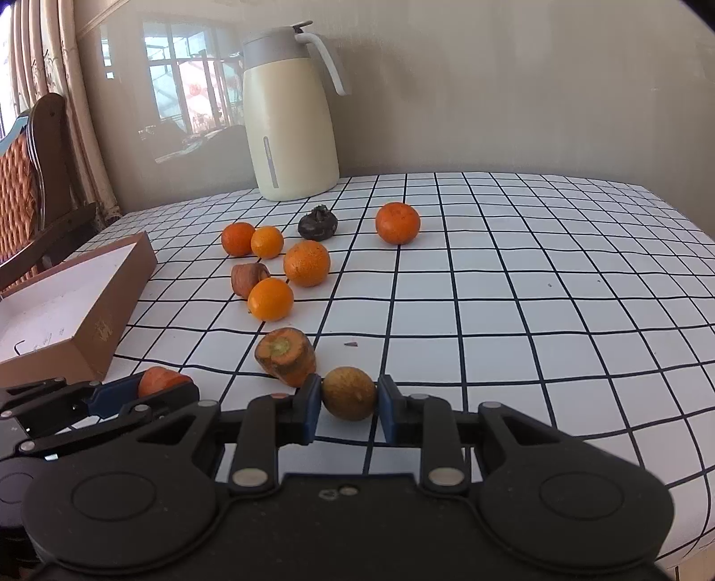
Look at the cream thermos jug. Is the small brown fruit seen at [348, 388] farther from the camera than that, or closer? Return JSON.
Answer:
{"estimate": "closer"}
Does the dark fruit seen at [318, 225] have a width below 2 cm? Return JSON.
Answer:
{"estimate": false}
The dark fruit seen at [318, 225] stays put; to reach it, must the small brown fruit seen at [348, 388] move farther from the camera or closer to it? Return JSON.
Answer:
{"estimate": "farther"}
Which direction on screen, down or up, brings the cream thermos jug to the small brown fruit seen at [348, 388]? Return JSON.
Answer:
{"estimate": "down"}
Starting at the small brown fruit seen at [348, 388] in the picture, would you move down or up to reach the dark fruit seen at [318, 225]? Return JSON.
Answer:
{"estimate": "up"}
